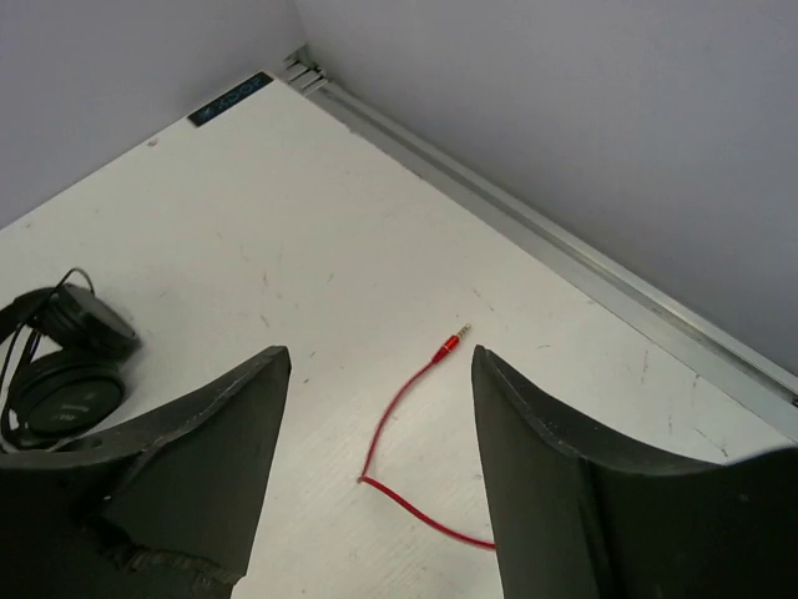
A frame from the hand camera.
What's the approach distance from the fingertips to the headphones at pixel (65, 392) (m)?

0.080 m forward.

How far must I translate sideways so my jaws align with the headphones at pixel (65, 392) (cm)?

22.2 cm left.

